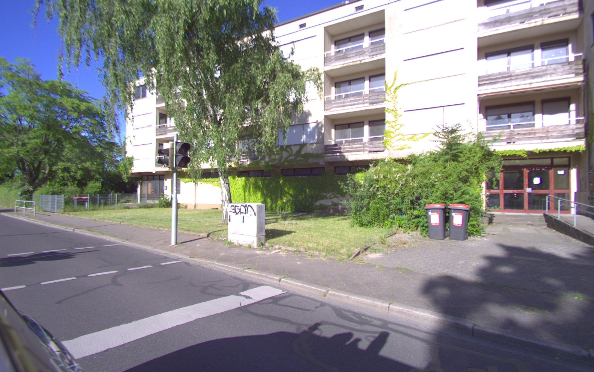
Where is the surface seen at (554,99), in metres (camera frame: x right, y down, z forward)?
(12.60, -4.00, 14.85)

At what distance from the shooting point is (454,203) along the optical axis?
32.3 ft

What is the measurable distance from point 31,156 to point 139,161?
10129mm

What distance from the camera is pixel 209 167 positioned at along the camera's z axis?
10.6 metres

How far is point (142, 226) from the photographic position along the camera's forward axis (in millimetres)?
13519

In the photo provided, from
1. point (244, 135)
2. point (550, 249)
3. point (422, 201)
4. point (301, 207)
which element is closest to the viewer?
point (550, 249)

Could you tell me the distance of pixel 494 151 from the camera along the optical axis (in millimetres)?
11044

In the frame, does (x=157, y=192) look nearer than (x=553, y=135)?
No

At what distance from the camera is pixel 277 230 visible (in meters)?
10.8

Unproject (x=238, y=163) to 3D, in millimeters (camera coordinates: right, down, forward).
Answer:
(-1964, -753, 11123)

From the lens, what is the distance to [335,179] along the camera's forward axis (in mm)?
20431

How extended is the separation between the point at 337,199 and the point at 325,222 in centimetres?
629

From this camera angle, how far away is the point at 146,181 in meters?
30.9

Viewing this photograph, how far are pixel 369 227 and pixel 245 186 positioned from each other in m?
14.4

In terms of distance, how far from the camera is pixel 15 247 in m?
8.98

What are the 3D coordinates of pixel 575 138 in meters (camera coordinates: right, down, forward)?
(13.24, -2.11, 14.44)

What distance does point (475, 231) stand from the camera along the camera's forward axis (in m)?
9.64

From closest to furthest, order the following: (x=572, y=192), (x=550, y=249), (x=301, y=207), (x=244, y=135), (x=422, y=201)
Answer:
(x=550, y=249) → (x=422, y=201) → (x=244, y=135) → (x=572, y=192) → (x=301, y=207)

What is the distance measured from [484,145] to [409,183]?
11.2 ft

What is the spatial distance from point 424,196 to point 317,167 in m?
10.8

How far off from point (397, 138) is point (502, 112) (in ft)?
17.4

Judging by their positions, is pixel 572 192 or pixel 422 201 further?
pixel 572 192

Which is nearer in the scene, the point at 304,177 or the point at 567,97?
the point at 567,97
